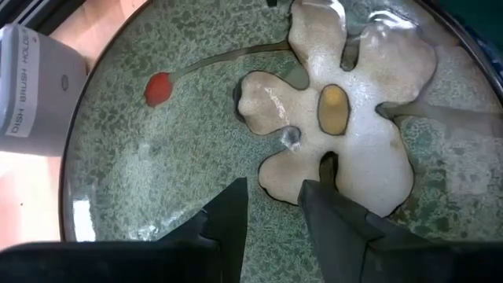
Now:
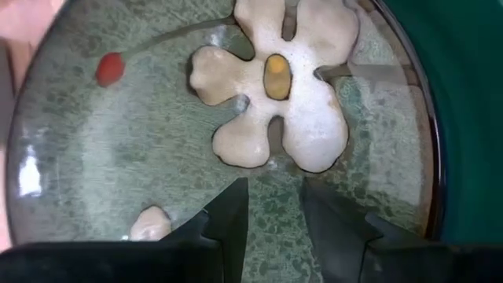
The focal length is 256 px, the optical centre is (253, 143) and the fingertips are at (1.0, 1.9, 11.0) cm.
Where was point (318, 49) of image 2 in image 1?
[383, 84]
